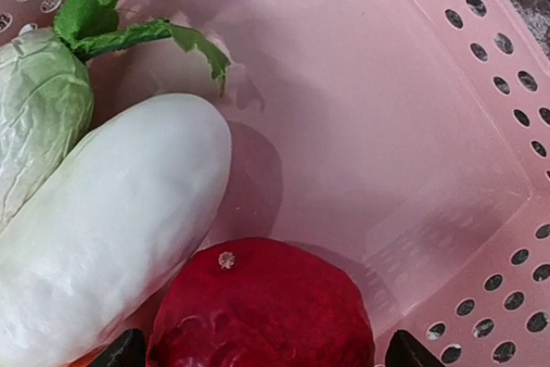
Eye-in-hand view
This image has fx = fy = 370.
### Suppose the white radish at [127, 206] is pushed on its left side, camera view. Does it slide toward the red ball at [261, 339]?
Yes

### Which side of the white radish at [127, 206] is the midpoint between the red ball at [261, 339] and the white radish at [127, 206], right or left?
Right

